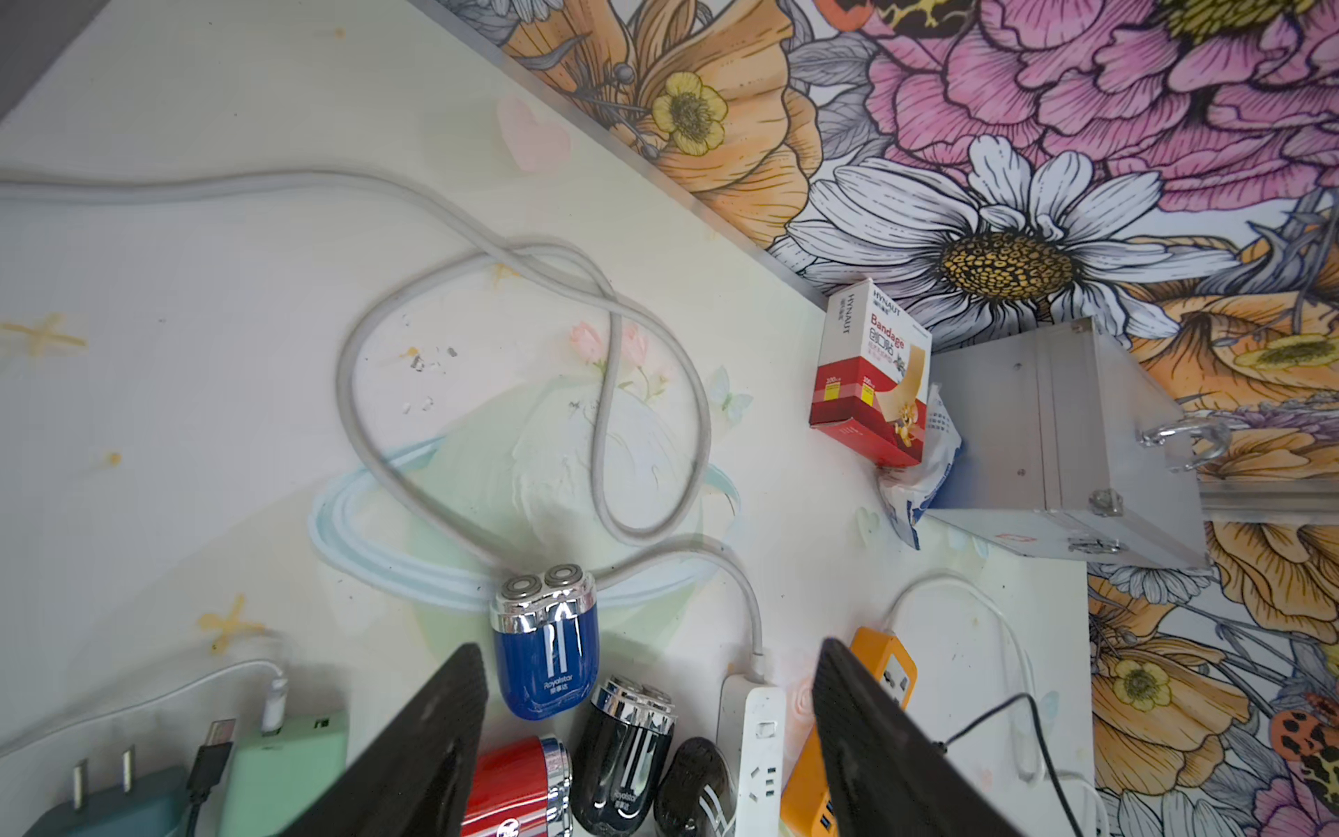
### I'm curious how wide the blue shaver is.
About 5.3 cm, judging by the image.

### Pick the farther one: the bandage box at x=872, y=381 or the blue shaver.
It's the bandage box.

### the depth at the green charger at x=290, y=762?
Somewhere near 19.5 cm.

